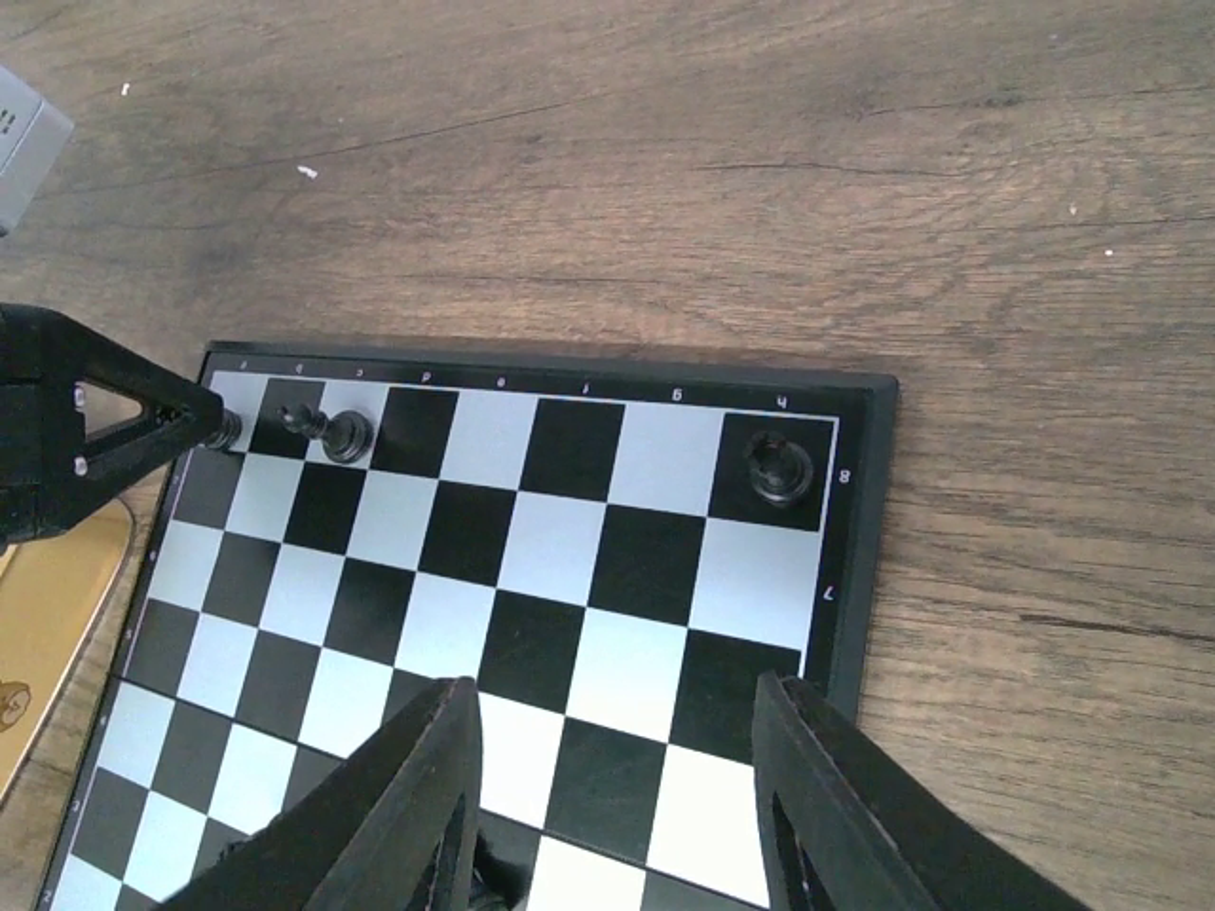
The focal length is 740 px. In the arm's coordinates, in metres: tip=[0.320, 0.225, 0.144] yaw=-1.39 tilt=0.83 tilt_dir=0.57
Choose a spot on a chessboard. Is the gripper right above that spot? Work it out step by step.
Chessboard: at (610, 541)
Spot straight below the gripper: (790, 710)
Error right in the picture ≈ -0.047 m
Error up in the picture ≈ 0.048 m
Picture right, in the arm's axes = (cos(yaw), sin(yaw)) = (cos(-1.39), sin(-1.39)) = (0.180, -0.984)
Picture up, in the arm's axes = (-sin(yaw), cos(yaw)) = (0.984, 0.180)
Move = error right * picture right + error up * picture up = -0.047 * (0.180, -0.984) + 0.048 * (0.984, 0.180) = (0.039, 0.055) m
Target = tip + move = (0.320, 0.225) + (0.039, 0.055) = (0.359, 0.280) m
Length of the move = sqrt(0.039^2 + 0.055^2) = 0.067 m
Lined up (within 0.02 m)? 0.067 >= 0.02, so no
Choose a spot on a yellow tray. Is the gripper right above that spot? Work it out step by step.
Yellow tray: at (57, 579)
Spot straight below the gripper: (790, 710)
Error right in the picture ≈ -0.292 m
Error up in the picture ≈ 0.049 m
Picture right, in the arm's axes = (cos(yaw), sin(yaw)) = (cos(-1.39), sin(-1.39)) = (0.180, -0.984)
Picture up, in the arm's axes = (-sin(yaw), cos(yaw)) = (0.984, 0.180)
Move = error right * picture right + error up * picture up = -0.292 * (0.180, -0.984) + 0.049 * (0.984, 0.180) = (-0.004, 0.296) m
Target = tip + move = (0.320, 0.225) + (-0.004, 0.296) = (0.316, 0.521) m
Length of the move = sqrt((-0.004)^2 + 0.296^2) = 0.296 m
Lined up (within 0.02 m)? 0.296 >= 0.02, so no
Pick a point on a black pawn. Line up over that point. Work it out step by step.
Black pawn: at (344, 435)
Spot straight below the gripper: (790, 710)
Error right in the picture ≈ -0.143 m
Error up in the picture ≈ 0.091 m
Picture right, in the arm's axes = (cos(yaw), sin(yaw)) = (cos(-1.39), sin(-1.39)) = (0.180, -0.984)
Picture up, in the arm's axes = (-sin(yaw), cos(yaw)) = (0.984, 0.180)
Move = error right * picture right + error up * picture up = -0.143 * (0.180, -0.984) + 0.091 * (0.984, 0.180) = (0.064, 0.157) m
Target = tip + move = (0.320, 0.225) + (0.064, 0.157) = (0.384, 0.382) m
Length of the move = sqrt(0.064^2 + 0.157^2) = 0.170 m
Lined up before the move (within 0.02 m)? 0.170 >= 0.02, so no
